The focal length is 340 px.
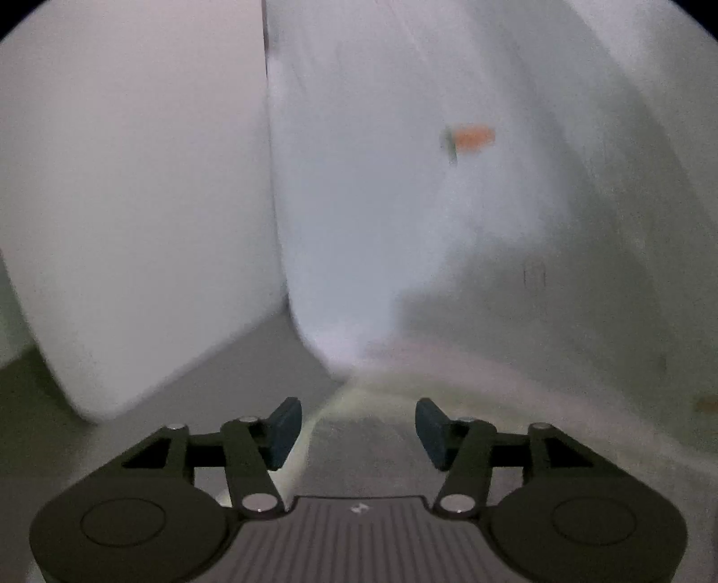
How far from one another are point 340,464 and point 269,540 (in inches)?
10.83

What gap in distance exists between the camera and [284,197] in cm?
40.5

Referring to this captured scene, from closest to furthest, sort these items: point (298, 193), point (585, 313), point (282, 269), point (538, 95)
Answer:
point (538, 95), point (585, 313), point (298, 193), point (282, 269)

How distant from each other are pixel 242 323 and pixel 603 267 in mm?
474

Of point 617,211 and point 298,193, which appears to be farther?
point 298,193

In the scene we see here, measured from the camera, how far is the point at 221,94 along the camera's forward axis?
12.46 inches

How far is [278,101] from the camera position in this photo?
13.98 inches

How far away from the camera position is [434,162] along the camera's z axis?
1.120 ft

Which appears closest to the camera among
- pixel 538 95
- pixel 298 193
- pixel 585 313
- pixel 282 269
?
pixel 538 95

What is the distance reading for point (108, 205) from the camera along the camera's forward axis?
0.843ft

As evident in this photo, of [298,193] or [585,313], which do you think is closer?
[585,313]

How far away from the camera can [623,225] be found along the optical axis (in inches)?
10.28

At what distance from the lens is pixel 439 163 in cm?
34.0

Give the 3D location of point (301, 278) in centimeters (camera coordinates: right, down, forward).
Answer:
(-8.2, -5.3, 44.2)

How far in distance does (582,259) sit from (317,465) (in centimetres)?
35.4

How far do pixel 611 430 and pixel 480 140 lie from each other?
38.9 cm

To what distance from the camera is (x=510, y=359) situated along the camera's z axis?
39.2 cm

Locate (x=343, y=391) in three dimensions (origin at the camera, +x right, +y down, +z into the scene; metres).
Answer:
(-0.023, 0.084, 0.380)

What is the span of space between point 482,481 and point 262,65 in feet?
1.624

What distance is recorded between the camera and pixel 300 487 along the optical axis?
27.8cm

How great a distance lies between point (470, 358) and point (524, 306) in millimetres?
93

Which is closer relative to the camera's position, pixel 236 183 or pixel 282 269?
pixel 236 183

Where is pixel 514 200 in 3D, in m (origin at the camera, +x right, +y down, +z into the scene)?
(0.167, -0.130, 0.326)
